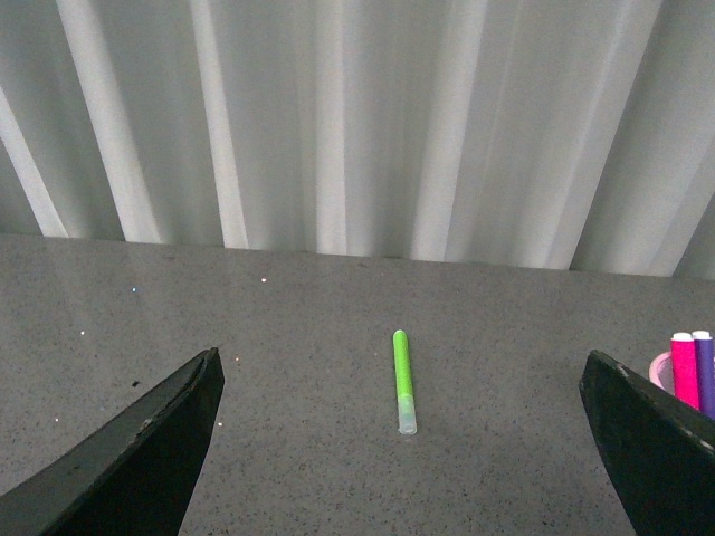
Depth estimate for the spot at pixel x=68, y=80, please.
The depth is 603 millimetres.
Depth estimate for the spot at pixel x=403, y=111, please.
The depth is 593 millimetres.
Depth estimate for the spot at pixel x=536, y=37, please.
The depth is 531 millimetres.
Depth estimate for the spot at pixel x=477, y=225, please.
The depth is 662 millimetres.
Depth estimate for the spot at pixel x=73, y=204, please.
The depth is 703 millimetres.
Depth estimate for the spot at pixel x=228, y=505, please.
The depth is 349 millimetres.
